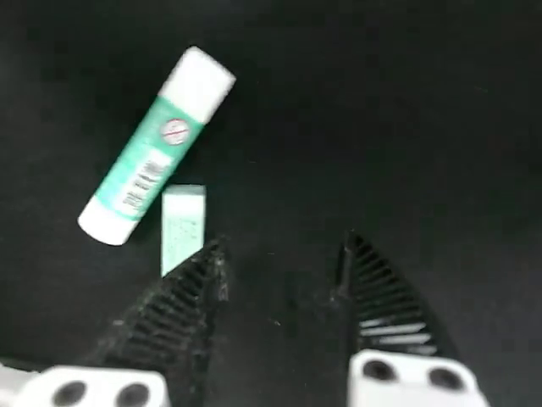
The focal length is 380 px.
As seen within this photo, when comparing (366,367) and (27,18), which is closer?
(366,367)

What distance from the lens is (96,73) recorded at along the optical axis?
0.520ft

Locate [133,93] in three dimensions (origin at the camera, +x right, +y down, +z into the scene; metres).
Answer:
(-0.056, -0.045, 0.162)

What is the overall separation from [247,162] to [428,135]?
0.277 ft

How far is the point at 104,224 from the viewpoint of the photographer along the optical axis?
0.521ft

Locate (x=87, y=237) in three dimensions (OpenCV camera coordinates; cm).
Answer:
(-8.2, 1.7, 17.7)

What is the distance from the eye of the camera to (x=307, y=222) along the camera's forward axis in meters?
0.184

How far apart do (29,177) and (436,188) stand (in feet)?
0.611

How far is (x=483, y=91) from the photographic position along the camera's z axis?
0.177 m

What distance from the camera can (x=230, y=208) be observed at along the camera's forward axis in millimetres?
176

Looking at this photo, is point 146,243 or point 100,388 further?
point 146,243

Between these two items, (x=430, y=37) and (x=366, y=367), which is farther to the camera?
(x=430, y=37)

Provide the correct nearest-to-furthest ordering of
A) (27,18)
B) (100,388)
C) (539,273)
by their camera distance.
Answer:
1. (100,388)
2. (27,18)
3. (539,273)

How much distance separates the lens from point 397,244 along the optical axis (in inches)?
7.56

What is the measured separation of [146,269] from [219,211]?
4.7cm

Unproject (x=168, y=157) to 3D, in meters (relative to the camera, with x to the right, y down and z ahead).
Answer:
(-0.039, -0.018, 0.155)

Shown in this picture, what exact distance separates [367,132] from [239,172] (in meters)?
0.061

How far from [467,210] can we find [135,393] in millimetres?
177

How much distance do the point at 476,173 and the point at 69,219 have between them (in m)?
0.193

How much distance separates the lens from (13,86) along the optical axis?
0.512 feet

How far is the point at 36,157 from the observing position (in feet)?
0.539

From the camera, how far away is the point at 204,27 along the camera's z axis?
0.156 meters

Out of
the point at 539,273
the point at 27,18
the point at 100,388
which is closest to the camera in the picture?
the point at 100,388
